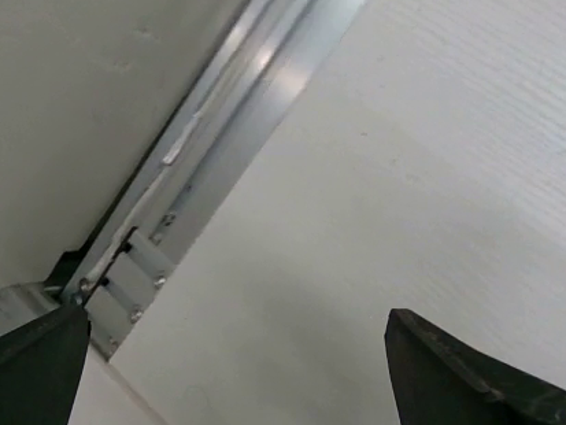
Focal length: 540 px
Query: does the spot at (60, 421) sit closer to the lens than the spot at (346, 10) does
Result: Yes.
Query: does the spot at (525, 180) sit closer to the lens than the spot at (248, 329) does
Result: Yes.
Query: Can you tell how far the spot at (436, 161) is from the camera (m)?
Result: About 0.273 m.
Query: What is the direct line distance between the spot at (436, 161) and the spot at (525, 180) (m)?
Result: About 0.041 m.
